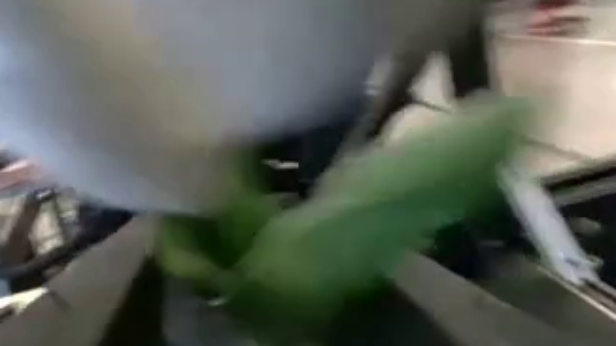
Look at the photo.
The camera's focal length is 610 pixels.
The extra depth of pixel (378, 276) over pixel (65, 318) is 23 millimetres.
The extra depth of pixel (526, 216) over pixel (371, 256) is 512 millimetres.
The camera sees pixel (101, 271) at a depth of 77 millimetres.
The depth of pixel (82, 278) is 74 millimetres.
